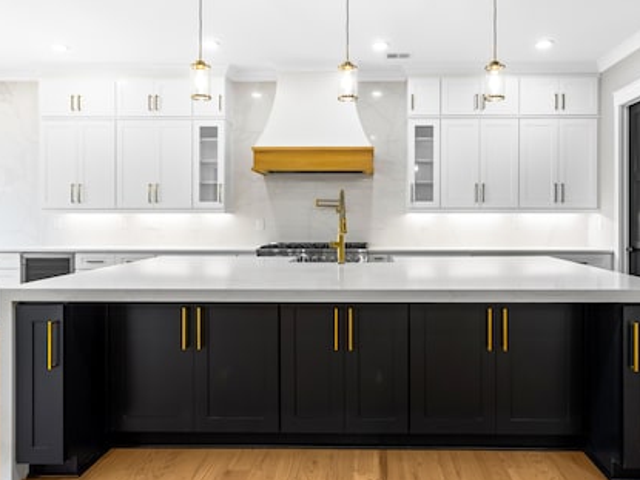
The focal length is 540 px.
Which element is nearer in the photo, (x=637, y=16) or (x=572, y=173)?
(x=637, y=16)

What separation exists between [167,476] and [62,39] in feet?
13.6

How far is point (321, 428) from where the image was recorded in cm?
268

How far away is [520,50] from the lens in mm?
5037

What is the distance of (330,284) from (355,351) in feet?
1.32

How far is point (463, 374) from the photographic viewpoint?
8.54 feet

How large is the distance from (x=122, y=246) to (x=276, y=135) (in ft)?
7.27

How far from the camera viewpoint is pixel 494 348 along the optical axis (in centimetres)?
258

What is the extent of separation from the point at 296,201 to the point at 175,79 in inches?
71.3

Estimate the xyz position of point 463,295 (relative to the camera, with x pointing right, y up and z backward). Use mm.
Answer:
(634, -244, -2341)

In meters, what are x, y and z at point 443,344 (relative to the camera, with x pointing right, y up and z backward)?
(0.61, -0.51, -2.61)

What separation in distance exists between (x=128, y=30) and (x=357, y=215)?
2859 mm

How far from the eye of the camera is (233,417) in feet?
8.93

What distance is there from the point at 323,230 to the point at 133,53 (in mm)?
2616

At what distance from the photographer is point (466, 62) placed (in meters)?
5.43

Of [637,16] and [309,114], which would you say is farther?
[309,114]

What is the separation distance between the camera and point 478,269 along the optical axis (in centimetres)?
298

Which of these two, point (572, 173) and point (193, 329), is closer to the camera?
point (193, 329)

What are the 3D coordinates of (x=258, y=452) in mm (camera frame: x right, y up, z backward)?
(-300, -1055, -2743)

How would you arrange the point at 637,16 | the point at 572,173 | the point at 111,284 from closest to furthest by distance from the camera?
the point at 111,284
the point at 637,16
the point at 572,173

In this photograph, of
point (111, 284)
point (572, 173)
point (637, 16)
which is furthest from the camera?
point (572, 173)

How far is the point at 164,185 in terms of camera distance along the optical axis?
19.2 feet

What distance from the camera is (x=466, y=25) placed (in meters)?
4.41
